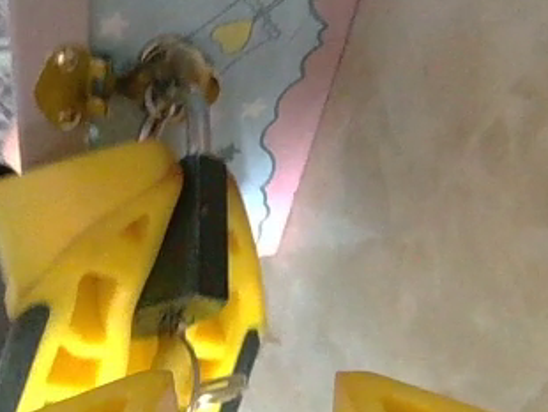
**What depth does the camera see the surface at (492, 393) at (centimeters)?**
Approx. 12.7 centimeters

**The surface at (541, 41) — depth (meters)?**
Approx. 0.102 meters

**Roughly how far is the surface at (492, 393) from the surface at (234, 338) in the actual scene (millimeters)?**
Approx. 51 millimeters

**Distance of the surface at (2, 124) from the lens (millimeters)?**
Approx. 838 millimeters

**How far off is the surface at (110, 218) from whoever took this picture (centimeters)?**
Approx. 12.4 centimeters

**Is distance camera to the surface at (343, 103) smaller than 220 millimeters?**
Yes

